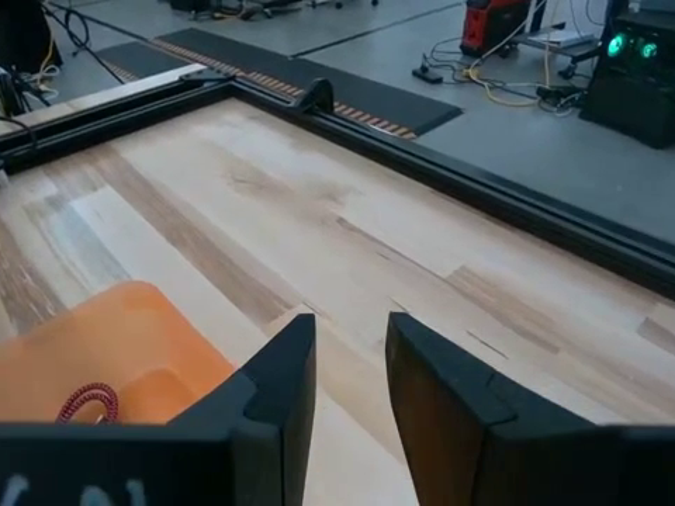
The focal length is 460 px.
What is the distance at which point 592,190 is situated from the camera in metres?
2.02

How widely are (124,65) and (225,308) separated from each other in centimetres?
379.1

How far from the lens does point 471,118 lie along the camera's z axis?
8.560 feet

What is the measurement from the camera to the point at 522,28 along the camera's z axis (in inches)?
130.55

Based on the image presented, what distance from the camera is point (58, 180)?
19.05 inches

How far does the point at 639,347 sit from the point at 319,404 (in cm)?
20.8

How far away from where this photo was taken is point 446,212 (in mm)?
424

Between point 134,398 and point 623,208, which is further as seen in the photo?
point 623,208

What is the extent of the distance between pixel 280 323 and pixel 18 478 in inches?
11.46

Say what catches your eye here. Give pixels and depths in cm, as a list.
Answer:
- bin [127,338]: 26.9 cm

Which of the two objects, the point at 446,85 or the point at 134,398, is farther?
the point at 446,85

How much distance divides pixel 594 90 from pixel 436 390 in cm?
290.8

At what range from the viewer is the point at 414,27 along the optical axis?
4.00 meters

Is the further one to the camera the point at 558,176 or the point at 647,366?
the point at 558,176

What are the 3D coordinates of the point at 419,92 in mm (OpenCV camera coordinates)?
(503, -997, 2882)

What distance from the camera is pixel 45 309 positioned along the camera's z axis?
0.34m

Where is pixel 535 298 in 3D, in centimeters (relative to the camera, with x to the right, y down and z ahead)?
(14.2, 3.3, 34.0)

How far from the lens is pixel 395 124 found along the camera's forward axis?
2530mm
